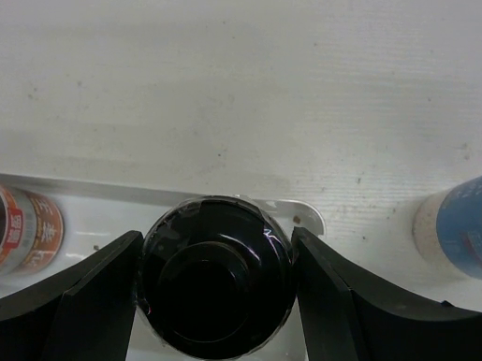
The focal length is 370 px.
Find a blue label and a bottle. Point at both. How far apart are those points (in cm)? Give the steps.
Blue label: pixel (464, 242), depth ≈ 18.4 cm
Bottle: pixel (216, 285), depth ≈ 11.4 cm
Offset in the image plane ≈ 12.3 cm
Depth offset = 18.4 - 11.4 = 7.0 cm
Distance = √(offset in the image plane² + depth offset²) = √(12.3² + 7.0²) = 14.2 cm
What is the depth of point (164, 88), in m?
0.29
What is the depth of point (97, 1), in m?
0.32
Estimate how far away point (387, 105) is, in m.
0.27
